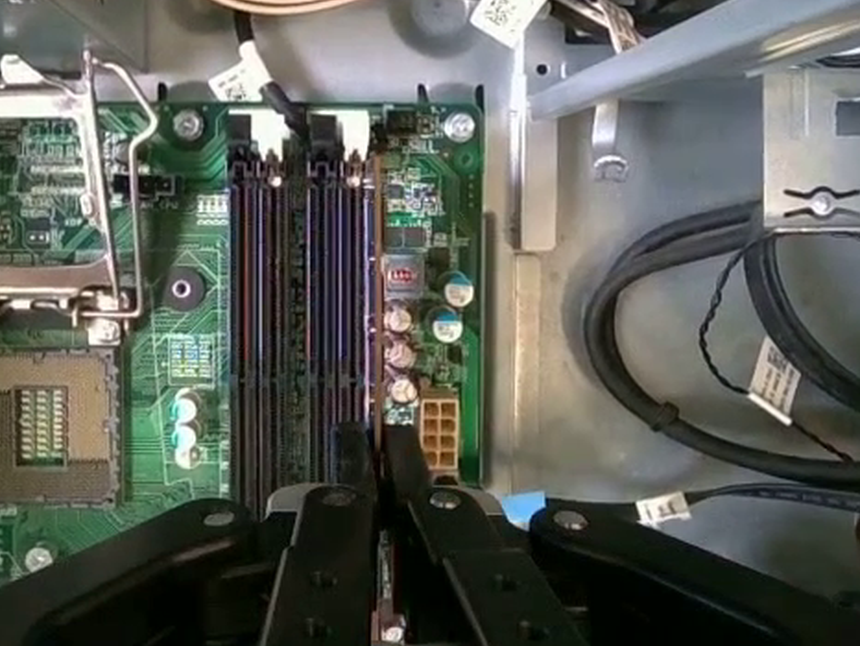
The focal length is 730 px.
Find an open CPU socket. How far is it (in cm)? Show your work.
Location: (39, 416)
Opposite edges: (40, 353), (40, 501)
Apparent span = 501 - 353 = 148 px
Real span ~ 4.0 cm
Distance = focal length * real span / apparent span = 730 * 4.0 / 148 = 19.7 cm
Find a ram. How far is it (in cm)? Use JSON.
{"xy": [375, 305], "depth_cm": 18.6}
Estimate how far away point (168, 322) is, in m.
0.194
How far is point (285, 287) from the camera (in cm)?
18.9
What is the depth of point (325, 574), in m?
0.090
